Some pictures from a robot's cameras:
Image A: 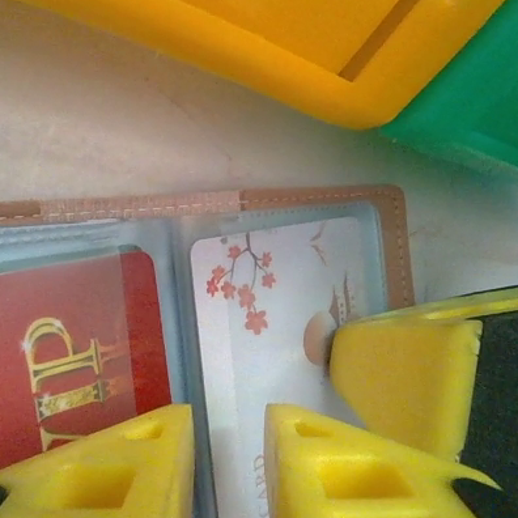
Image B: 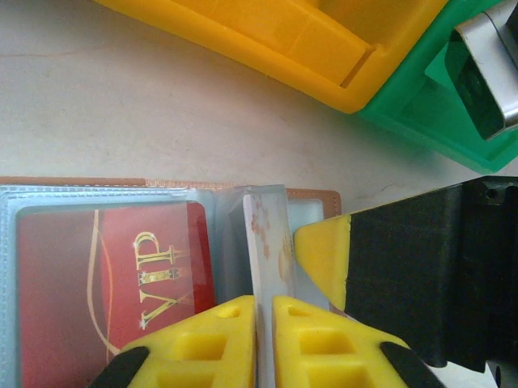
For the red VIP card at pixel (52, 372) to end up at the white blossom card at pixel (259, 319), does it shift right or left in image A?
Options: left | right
right

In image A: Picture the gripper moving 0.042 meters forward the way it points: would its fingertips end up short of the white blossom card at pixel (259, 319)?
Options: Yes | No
No

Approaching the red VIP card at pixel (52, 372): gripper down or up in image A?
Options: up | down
up

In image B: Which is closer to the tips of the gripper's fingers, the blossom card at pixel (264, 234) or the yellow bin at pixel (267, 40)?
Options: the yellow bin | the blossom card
the blossom card

